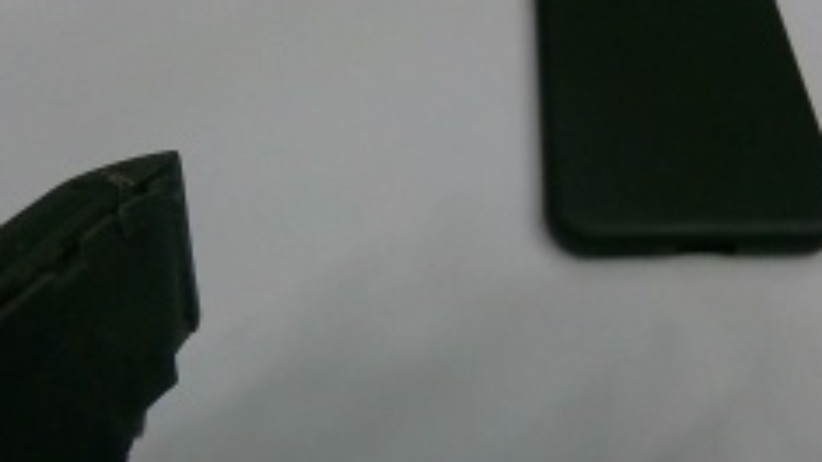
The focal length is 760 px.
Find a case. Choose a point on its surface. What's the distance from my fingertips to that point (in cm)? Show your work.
Where the fingertips would meet: pixel (558, 209), depth ≈ 11.4 cm
Case: pixel (669, 68), depth ≈ 22.3 cm
Forward = object depth − fingertip depth = 22.3 − 11.4 = 10.9 cm
Right of the fingertips ≈ 4.2 cm
Down from the fingertips ≈ -3.4 cm
Straight-line distance = √(forward² + right² + down²) = √(10.9² + 4.2² + (-3.4)²) = 12.2 cm
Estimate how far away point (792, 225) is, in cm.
19.0
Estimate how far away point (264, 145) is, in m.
0.221
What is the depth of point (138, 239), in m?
0.077
